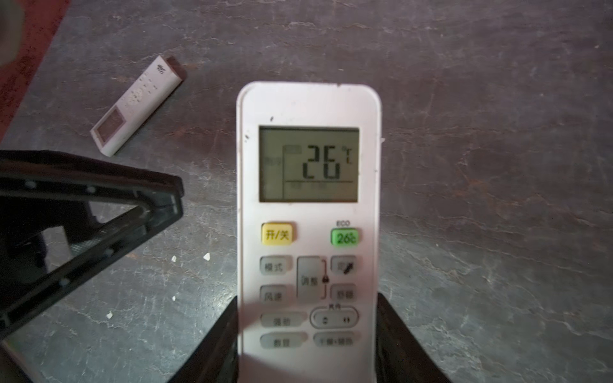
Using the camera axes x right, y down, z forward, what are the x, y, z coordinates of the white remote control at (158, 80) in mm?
(-209, -143, 312)
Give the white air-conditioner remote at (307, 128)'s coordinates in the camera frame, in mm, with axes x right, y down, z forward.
(2, -20, 79)
